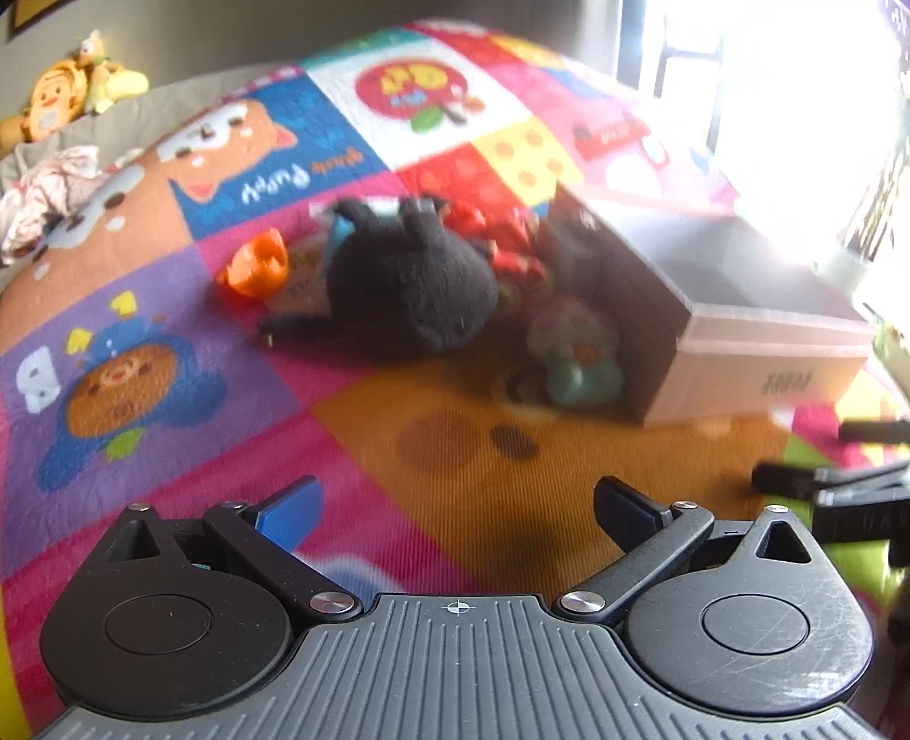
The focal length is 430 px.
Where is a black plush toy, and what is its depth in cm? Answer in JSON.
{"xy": [409, 288], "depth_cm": 18.7}
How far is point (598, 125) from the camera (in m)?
0.448
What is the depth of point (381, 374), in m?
0.220
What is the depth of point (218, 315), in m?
0.256
